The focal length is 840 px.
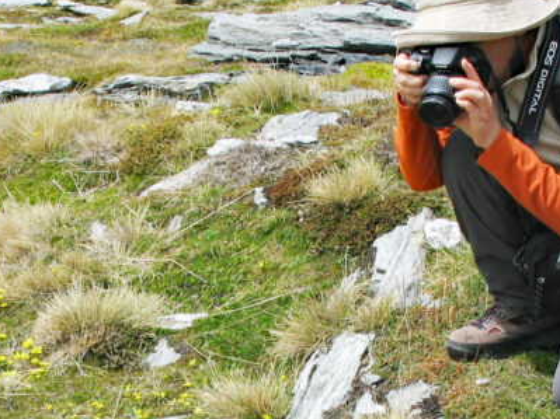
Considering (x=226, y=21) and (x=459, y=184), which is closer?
(x=459, y=184)

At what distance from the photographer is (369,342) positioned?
3.76 meters

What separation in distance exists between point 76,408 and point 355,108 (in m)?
3.72

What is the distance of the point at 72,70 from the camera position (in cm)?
906

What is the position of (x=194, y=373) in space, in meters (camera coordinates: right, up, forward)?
(-0.42, -0.80, 4.06)

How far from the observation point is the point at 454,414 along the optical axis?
3.14m

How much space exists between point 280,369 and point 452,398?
0.99 m

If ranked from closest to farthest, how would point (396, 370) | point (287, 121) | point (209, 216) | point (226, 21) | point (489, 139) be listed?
point (489, 139) < point (396, 370) < point (209, 216) < point (287, 121) < point (226, 21)

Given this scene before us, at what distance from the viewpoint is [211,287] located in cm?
477

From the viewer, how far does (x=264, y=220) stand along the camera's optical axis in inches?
203

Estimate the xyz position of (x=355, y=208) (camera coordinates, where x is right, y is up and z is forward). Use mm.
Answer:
(423, 8, 4888)

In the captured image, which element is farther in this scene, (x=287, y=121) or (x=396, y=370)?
(x=287, y=121)

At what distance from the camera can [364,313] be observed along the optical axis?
3.87 metres

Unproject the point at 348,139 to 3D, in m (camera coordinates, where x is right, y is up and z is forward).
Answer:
(0.47, 0.48, 5.93)

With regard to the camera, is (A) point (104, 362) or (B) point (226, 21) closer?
(A) point (104, 362)

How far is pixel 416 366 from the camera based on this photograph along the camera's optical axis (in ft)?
11.5

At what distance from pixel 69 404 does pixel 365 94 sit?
164 inches

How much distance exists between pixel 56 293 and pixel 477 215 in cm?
253

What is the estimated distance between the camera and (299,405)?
142 inches

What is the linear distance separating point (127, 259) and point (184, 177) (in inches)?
42.0

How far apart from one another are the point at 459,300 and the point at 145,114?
4026 mm

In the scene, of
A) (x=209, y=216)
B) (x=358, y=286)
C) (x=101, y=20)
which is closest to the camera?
(x=358, y=286)

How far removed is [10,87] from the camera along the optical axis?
8791mm
